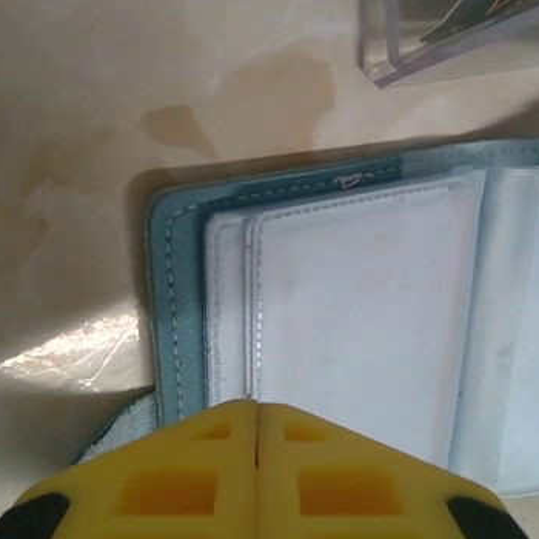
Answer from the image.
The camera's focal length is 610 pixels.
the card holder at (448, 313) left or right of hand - right
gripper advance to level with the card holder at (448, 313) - 2.0 in
